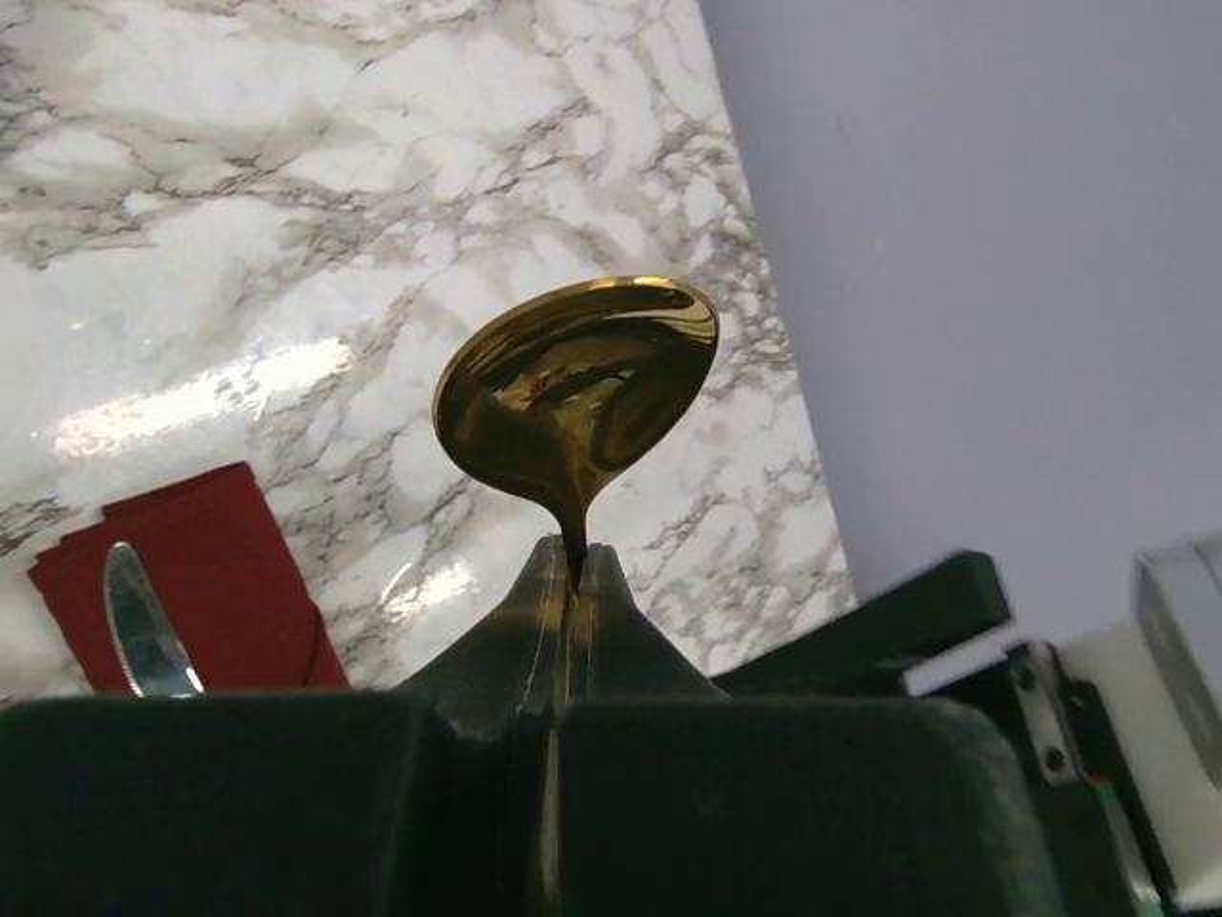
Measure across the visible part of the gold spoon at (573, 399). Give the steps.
True size ≈ 3.5 cm
Edge pixels: (472, 336), (650, 447)
Apparent size = sqrt((650 - 472)^2 + (447 - 336)^2) = 210 px
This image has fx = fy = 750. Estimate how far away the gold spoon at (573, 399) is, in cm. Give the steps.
Depth = focal length * true size / apparent size = 750 * 3.5 / 210 = 12.5 cm
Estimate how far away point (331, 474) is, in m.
0.385
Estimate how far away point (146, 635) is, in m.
0.306
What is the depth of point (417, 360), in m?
0.423
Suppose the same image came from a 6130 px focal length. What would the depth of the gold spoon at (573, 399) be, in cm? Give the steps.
Depth = focal length * true size / apparent size = 6130 * 3.5 / 210 = 102.2 cm
